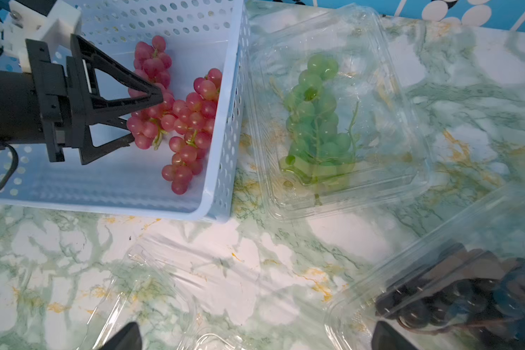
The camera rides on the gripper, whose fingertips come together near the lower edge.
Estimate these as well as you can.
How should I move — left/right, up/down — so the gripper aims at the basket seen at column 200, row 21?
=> The offset is 6.7 cm to the left and 14.4 cm up.
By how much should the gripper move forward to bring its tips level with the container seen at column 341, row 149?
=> Approx. 16.5 cm.
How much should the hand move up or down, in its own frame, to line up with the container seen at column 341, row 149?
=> Move 2.6 cm up.
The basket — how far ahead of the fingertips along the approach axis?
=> 30.1 cm in the pointing direction.
